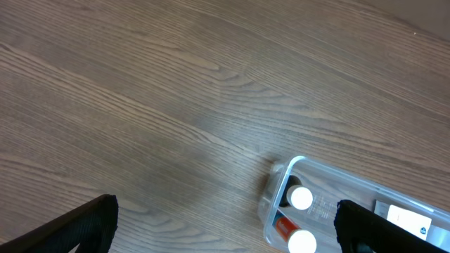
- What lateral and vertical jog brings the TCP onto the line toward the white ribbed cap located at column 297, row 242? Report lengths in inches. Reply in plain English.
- 3.4 in right and 6.7 in down to line up with the white ribbed cap located at column 297, row 242.
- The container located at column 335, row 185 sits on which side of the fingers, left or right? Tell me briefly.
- Should be right.
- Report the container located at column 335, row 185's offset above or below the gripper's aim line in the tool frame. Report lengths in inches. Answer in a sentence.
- The gripper's vertical error to the container located at column 335, row 185, expressed in its own frame, is 8.4 in down.
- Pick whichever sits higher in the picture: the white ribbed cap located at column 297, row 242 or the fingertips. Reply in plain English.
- In the picture, the fingertips appear higher than the white ribbed cap located at column 297, row 242.
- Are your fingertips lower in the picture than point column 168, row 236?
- No.
